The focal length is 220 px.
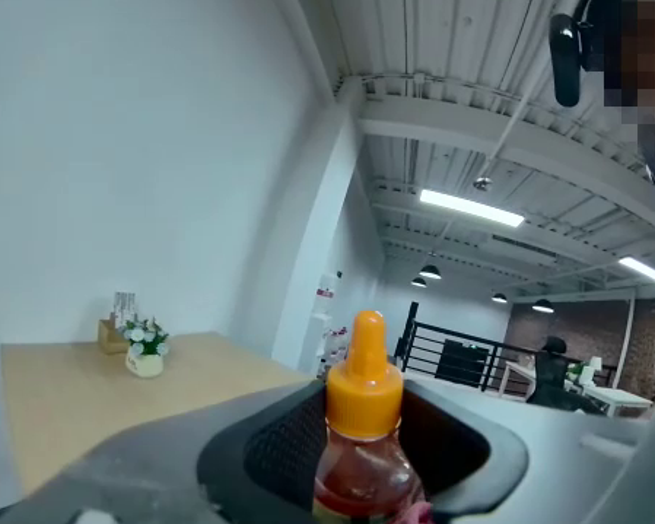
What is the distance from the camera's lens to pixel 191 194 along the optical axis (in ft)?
2.905

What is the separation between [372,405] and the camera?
0.268 feet

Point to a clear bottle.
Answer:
(363, 491)

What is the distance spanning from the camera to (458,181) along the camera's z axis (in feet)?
8.279

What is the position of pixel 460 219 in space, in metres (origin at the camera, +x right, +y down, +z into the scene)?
(2.015, -0.665, 2.980)

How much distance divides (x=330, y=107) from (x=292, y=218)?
3.275 ft

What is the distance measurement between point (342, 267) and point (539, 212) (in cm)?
302.0

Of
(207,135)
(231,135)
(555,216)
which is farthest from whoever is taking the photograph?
(555,216)

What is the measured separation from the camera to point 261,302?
142.7 cm

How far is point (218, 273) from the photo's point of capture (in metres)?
1.139

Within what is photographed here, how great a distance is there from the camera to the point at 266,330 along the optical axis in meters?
1.388

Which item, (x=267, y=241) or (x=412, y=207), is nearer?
(x=267, y=241)

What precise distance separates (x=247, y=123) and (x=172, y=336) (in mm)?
1106

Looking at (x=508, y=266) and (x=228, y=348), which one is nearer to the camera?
(x=228, y=348)

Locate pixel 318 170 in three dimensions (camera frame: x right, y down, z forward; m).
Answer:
(-0.069, -0.648, 1.497)

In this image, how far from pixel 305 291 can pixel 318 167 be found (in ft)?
2.975

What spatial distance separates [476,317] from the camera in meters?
4.046

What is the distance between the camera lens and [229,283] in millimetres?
1236
